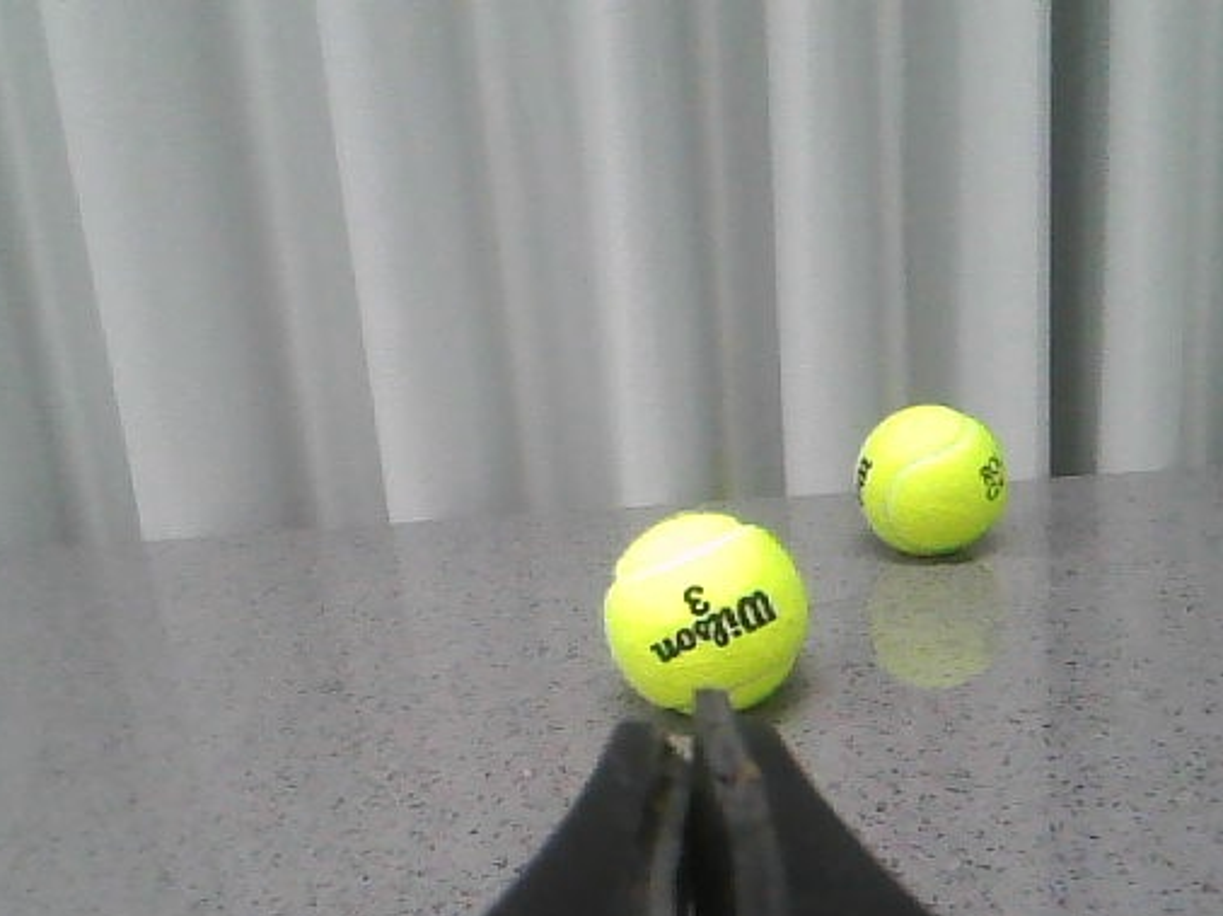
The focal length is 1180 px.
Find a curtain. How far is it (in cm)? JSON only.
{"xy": [470, 240], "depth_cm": 66.6}
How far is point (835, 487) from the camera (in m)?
0.67
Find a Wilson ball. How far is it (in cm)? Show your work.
Pixel: (704, 610)
Opposite edges: (605, 611), (808, 611)
Size in pixels = 808 - 605 = 203 px
True size ≈ 6.7 cm
Distance = focal length × true size / size in pixels = 1180 × 6.7 / 203 = 38.9 cm
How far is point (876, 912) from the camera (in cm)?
8.1
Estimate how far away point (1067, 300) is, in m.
0.66
